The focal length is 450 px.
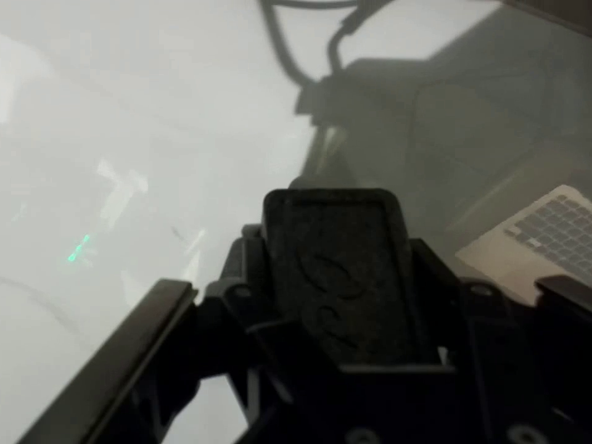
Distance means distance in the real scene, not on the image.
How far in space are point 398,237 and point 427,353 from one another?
3.9 centimetres

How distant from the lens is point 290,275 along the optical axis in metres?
0.14

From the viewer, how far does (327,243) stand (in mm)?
152

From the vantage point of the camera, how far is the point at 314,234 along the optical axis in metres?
0.15

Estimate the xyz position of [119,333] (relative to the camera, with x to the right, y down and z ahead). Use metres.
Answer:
(-0.040, 0.026, 0.100)

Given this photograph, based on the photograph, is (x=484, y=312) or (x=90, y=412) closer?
(x=90, y=412)

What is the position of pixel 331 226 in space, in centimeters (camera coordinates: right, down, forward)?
(1.2, 0.2, 15.6)

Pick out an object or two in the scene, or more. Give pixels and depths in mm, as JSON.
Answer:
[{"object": "dark block", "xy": [341, 284], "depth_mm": 145}]

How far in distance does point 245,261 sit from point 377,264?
1.71 inches

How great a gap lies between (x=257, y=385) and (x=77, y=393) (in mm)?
39

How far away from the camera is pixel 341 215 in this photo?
159 millimetres

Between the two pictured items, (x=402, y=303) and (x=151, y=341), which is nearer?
(x=151, y=341)

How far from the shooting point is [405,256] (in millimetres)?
153

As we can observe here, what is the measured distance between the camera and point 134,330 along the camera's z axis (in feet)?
0.33

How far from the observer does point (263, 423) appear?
0.08 metres

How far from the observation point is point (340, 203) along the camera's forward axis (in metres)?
0.16

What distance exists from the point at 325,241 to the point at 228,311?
0.05m

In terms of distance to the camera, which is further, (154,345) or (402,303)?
(402,303)
